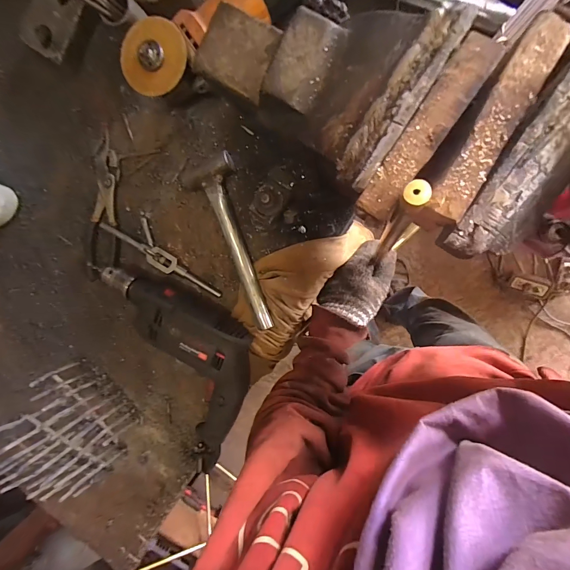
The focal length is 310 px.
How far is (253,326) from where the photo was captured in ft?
1.449

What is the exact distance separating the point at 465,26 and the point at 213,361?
0.396 meters

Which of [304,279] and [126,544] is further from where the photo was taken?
[126,544]

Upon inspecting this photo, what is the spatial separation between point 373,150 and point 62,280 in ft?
1.713

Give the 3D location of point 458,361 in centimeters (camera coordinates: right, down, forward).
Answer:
(22.8, 10.1, 40.8)

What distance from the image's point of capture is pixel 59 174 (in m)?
0.480

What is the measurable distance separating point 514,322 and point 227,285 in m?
1.178

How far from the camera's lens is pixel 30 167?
1.572 feet

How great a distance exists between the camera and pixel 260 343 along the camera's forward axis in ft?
1.451

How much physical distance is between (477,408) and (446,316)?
527 millimetres

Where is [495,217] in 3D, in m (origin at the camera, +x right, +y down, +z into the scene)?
(0.133, -0.042, 0.197)

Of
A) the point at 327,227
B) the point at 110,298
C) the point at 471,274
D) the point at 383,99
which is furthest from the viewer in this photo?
the point at 471,274

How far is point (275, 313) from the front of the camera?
1.446 ft

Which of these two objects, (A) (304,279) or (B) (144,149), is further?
(B) (144,149)

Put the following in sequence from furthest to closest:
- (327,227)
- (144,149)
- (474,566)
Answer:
(144,149) → (327,227) → (474,566)

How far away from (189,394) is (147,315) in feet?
0.489

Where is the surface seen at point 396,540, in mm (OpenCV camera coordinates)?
(56, 130, 158)

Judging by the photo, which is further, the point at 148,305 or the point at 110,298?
the point at 110,298

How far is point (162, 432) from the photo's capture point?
0.503m

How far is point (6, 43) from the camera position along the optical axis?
45.4 cm

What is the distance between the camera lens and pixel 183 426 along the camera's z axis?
1.626 ft

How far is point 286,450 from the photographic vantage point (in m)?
0.318

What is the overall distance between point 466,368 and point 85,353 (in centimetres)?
57.1
